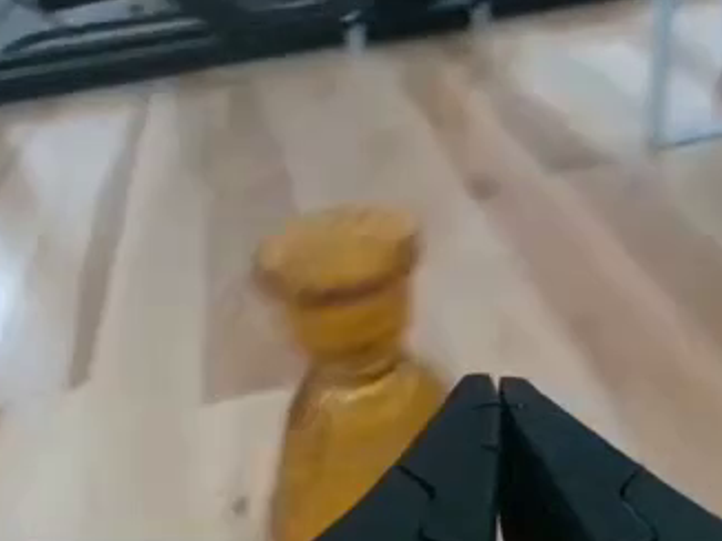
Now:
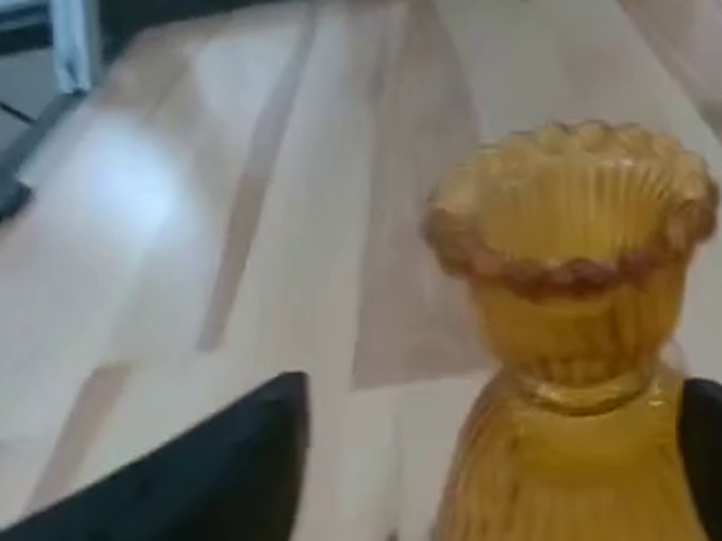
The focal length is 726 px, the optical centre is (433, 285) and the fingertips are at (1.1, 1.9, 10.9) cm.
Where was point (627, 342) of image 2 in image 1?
[383, 333]
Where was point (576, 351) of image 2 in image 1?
[356, 341]
